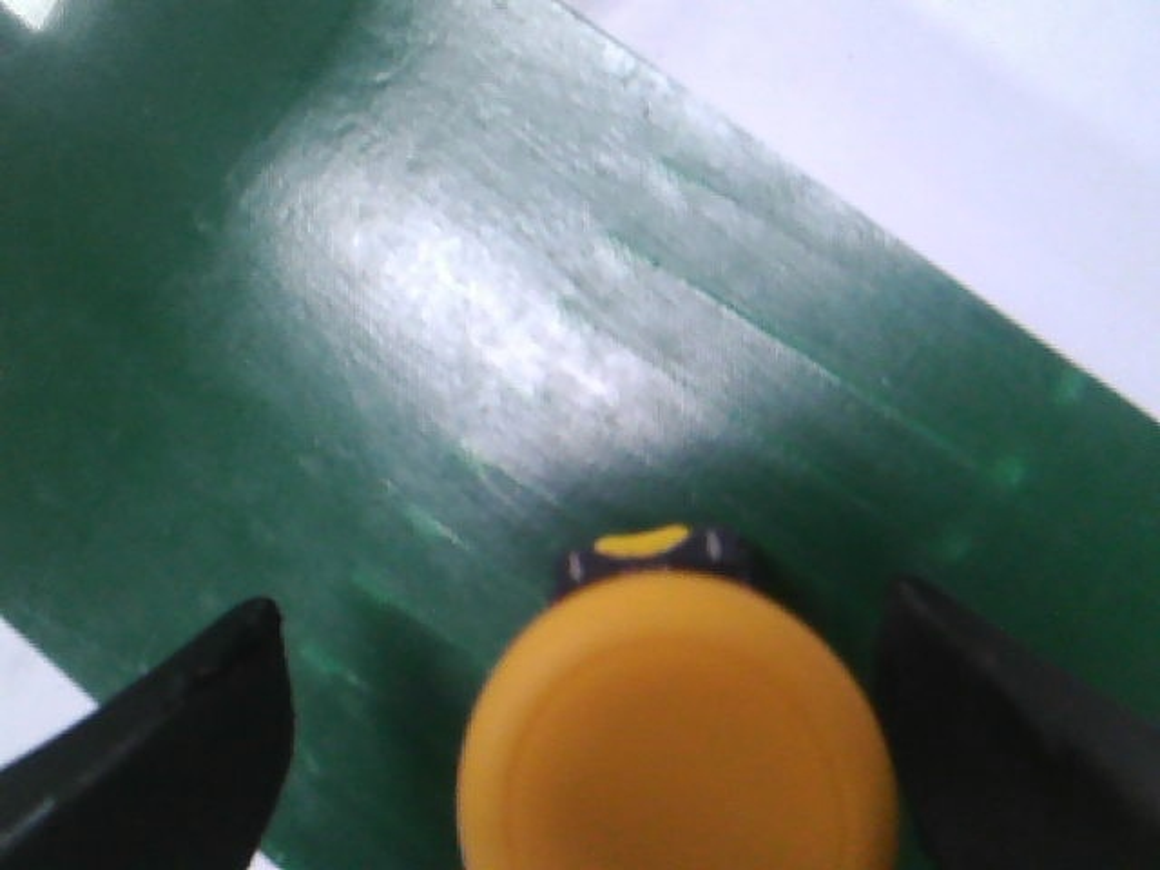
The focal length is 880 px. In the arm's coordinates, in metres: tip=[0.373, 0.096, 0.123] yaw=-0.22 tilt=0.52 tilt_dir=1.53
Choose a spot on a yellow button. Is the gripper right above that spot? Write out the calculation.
Yellow button: pixel (666, 724)
Spot straight below the gripper: (591, 657)
Error right in the picture ~ 0.009 m
Error up in the picture ~ -0.004 m
Picture right, in the arm's axes = (cos(yaw), sin(yaw)) = (cos(-0.22), sin(-0.22)) = (0.976, -0.218)
Picture up, in the arm's axes = (-sin(yaw), cos(yaw)) = (0.218, 0.976)
Move = error right * picture right + error up * picture up = 0.009 * (0.976, -0.218) + (-0.004) * (0.218, 0.976) = (0.008, -0.006) m
New position = tip + move = (0.373, 0.096) + (0.008, -0.006) = (0.381, 0.090) m
Length of the move = sqrt(0.008**2 + (-0.006)**2) = 0.010 m
Lined up (within 0.02 m)? 0.010 < 0.02, so yes
